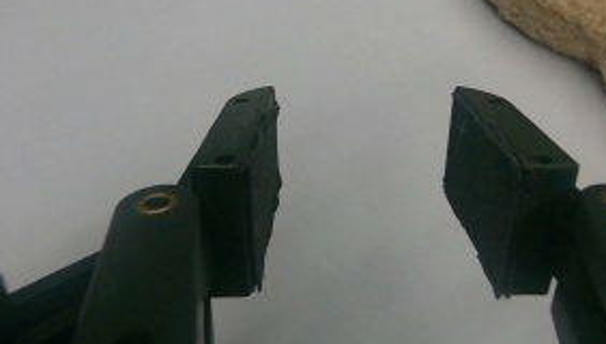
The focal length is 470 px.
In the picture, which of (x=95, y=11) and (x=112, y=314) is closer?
(x=112, y=314)

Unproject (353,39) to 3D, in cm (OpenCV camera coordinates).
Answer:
(2.2, -5.8, 20.2)

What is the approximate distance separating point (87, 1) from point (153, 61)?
46 millimetres

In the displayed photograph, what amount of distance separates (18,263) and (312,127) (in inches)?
4.20

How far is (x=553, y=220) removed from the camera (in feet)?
0.253

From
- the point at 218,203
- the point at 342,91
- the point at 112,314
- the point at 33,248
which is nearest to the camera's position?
the point at 112,314

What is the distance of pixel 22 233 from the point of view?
0.516ft

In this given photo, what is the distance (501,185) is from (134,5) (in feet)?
0.591

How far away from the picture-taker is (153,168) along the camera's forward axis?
0.170 meters

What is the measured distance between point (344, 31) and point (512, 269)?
0.483 ft

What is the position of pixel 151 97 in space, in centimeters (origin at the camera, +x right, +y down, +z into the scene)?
(-5.8, -2.9, 18.3)

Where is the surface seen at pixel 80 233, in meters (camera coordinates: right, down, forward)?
(-0.072, 0.020, 0.158)

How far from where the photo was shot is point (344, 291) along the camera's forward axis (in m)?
0.154

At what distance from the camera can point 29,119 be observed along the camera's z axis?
6.94 inches

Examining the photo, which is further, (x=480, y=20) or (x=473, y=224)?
(x=480, y=20)

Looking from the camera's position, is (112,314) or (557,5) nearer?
(112,314)

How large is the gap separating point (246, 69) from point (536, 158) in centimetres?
13.6

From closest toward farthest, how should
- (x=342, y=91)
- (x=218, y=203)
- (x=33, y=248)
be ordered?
1. (x=218, y=203)
2. (x=33, y=248)
3. (x=342, y=91)

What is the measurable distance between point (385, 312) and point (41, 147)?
0.133m

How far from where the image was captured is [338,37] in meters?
0.202

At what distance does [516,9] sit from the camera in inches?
7.75

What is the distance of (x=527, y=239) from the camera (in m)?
0.079

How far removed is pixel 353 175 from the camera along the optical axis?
173 mm
